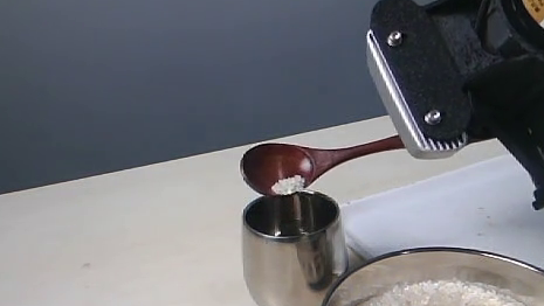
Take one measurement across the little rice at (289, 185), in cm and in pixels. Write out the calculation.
Actual size ≈ 2.6 cm
Edge pixels: (271, 190), (304, 181)
Size in pixels = sqrt((304 - 271)^2 + (190 - 181)^2) = 34 px
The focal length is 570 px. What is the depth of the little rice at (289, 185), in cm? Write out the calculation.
Depth = focal length * actual size / size in pixels = 570 * 2.6 / 34 = 43.6 cm
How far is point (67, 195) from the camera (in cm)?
68.3
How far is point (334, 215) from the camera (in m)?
0.43
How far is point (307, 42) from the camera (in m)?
0.99
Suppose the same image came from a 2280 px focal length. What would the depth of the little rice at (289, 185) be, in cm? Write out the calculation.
Depth = focal length * actual size / size in pixels = 2280 * 2.6 / 34 = 174.4 cm
